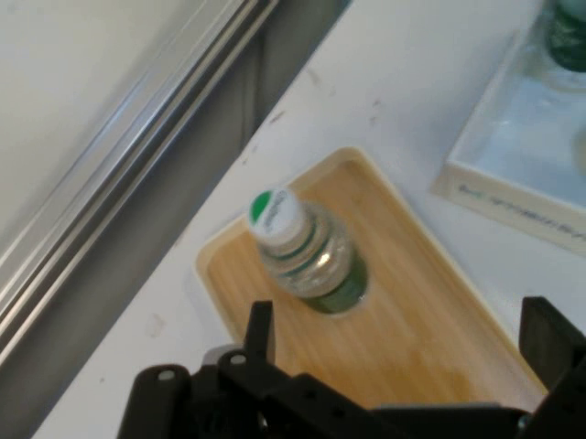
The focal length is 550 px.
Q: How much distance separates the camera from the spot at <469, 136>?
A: 41.6 cm.
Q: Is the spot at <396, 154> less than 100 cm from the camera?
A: Yes.
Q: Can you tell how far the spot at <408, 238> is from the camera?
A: 47.5 cm.
